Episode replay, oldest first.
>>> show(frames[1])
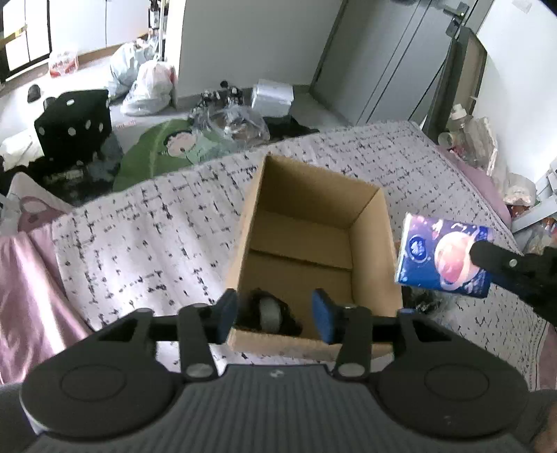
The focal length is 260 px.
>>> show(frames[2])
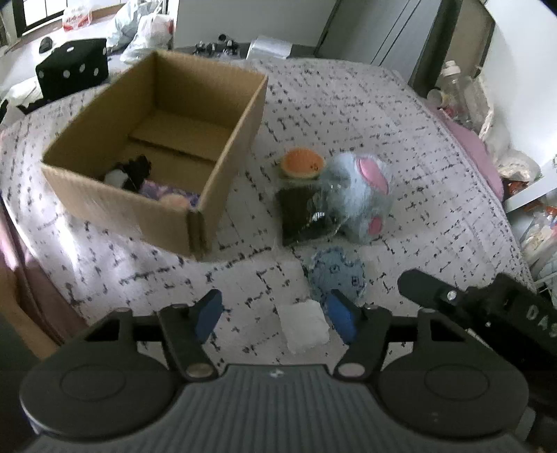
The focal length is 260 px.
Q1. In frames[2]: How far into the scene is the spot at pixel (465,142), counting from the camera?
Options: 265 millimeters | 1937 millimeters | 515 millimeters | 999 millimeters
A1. 515 millimeters

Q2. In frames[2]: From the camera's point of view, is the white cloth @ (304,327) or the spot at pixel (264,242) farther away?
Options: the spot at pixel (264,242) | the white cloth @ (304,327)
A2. the spot at pixel (264,242)

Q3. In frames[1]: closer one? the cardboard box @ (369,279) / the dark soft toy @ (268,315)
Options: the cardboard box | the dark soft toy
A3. the dark soft toy

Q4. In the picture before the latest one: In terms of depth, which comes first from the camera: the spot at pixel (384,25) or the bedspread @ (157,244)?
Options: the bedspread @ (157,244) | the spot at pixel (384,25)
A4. the bedspread @ (157,244)

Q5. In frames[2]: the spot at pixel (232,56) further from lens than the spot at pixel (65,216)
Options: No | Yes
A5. Yes

